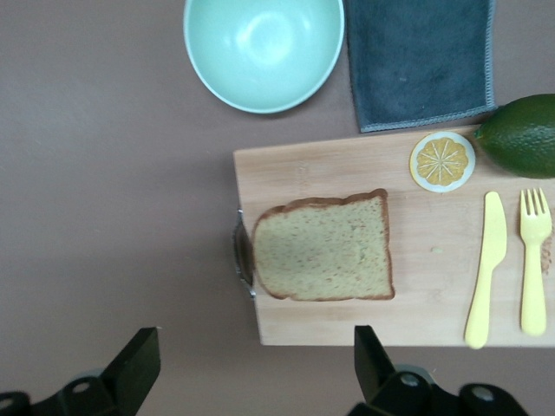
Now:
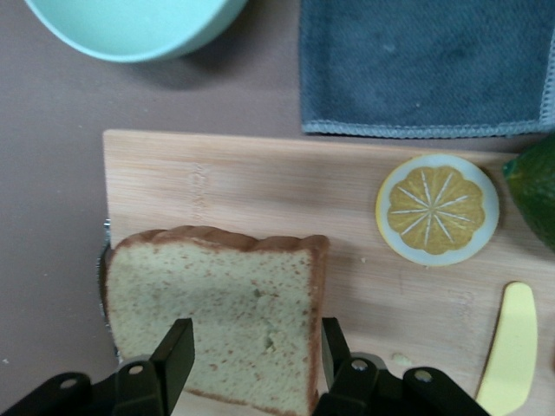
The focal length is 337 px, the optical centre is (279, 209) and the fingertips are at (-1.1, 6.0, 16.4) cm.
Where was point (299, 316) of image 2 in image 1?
[378, 235]
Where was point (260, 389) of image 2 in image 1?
[360, 286]
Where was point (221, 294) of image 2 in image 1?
[330, 233]
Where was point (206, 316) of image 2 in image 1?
[322, 249]
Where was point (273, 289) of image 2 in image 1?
[361, 223]
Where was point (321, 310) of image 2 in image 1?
[389, 229]
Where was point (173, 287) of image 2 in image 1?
[298, 236]
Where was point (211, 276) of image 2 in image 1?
[323, 224]
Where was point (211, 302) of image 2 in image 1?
[324, 240]
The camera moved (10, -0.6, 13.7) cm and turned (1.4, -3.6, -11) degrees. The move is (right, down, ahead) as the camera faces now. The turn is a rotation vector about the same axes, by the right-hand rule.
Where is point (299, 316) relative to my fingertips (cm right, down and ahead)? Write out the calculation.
Same point in image 1: (378, 235)
Lens distortion: small
Without the rotation = (378, 235) rotated by (-1.4, 3.6, 11) degrees = (394, 265)
Disparity in x = 394 - 299 = 95 px
Pixels from centre = 394 - 279 = 115 px
Depth = (focal length · move right - pixels from centre · move ahead) / disparity = (337 · 10 - 115 · 13.7) / 95 = (3370 - 1575.5) / 95 = 1794.5 / 95 = 18.9 cm
Right of the camera = (x - centre x) · depth / focal length = (299 - 279) · 18.9 / 337 = 1.1 cm
Down from the camera = (y - centre y) · depth / focal length = (316 - 209) · 18.9 / 337 = 6.0 cm
From the fingertips = (right, down, depth) - fingertips = (1.1, 6.0, 18.9) - (-1.1, 6.0, 16.4) = (2.2, 0.0, 2.5) cm
Between the fingers? no
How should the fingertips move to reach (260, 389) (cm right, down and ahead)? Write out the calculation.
Same point in image 1: (360, 286)
Lens distortion: small
Without the rotation = (360, 286) rotated by (-1.4, 3.6, 11) degrees = (366, 312)
Disparity in x = 366 - 260 = 106 px
Pixels from centre = 366 - 279 = 87 px
Depth = (focal length · move right - pixels from centre · move ahead) / disparity = (337 · 10 - 87 · 13.7) / 106 = (3370 - 1191.9) / 106 = 2178.1 / 106 = 20.5 cm
Right of the camera = (x - centre x) · depth / focal length = (260 - 279) · 20.5 / 337 = -1.2 cm
Down from the camera = (y - centre y) · depth / focal length = (389 - 209) · 20.5 / 337 = 10.9 cm
From the fingertips = (right, down, depth) - fingertips = (-1.2, 10.9, 20.5) - (-1.1, 6.0, 16.4) = (-0.1, 4.9, 4.1) cm
Between the fingers? no
